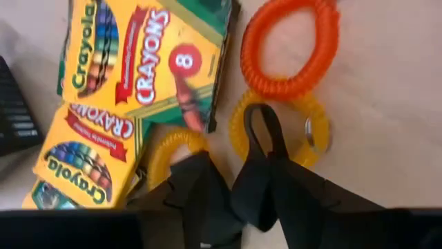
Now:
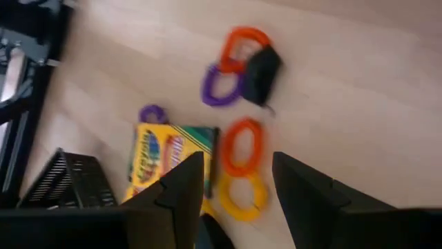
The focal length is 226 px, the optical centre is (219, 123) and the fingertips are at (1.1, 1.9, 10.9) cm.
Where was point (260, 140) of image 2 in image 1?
[332, 28]
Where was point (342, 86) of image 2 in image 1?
out of view
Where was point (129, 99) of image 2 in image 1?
out of view
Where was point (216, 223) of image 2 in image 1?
[217, 171]
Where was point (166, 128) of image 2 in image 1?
out of view
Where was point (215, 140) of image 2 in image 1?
[232, 24]
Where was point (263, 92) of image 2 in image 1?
out of view
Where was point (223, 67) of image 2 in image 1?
out of view
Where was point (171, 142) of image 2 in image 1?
[142, 20]
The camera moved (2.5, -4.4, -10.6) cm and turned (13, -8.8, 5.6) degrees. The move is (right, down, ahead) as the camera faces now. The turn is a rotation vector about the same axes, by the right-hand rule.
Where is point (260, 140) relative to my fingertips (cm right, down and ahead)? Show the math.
Same point in image 1: (332, 28)
Lens distortion: small
With the camera's turn undone = (332, 28) rotated by (-13, 8.8, -5.6) degrees = (361, 66)
Disparity in x = 361 - 260 = 101 px
Pixels from centre = 361 - 219 = 142 px
Depth = (focal length * move right - pixels from centre * move ahead) / disparity = (226 * 2.5 - 142 * (-10.6)) / 101 = (565 - (-1505.2)) / 101 = 2070.2 / 101 = 20.5 cm
Right of the camera = (x - centre x) * depth / focal length = (260 - 219) * 20.5 / 226 = 3.7 cm
Down from the camera = (y - centre y) * depth / focal length = (140 - 123) * 20.5 / 226 = 1.5 cm
From the fingertips = (right, down, depth) - fingertips = (3.7, 1.5, 20.5) - (1.1, 1.9, 10.9) = (2.6, -0.4, 9.6) cm
Between the fingers? no
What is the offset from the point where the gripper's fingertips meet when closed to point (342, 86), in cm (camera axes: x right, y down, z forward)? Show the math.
Same point in image 1: out of view, so can't triangulate
Depth: about 18.5 cm
Right of the camera = (x - centre x) * depth / focal length = (342 - 219) * 18.5 / 226 = 10.1 cm
Down from the camera = (y - centre y) * depth / focal length = (86 - 123) * 18.5 / 226 = -3.0 cm
From the fingertips = (right, down, depth) - fingertips = (10.1, -3.0, 18.5) - (1.1, 1.9, 10.9) = (9.0, -4.9, 7.6) cm
Between the fingers? no
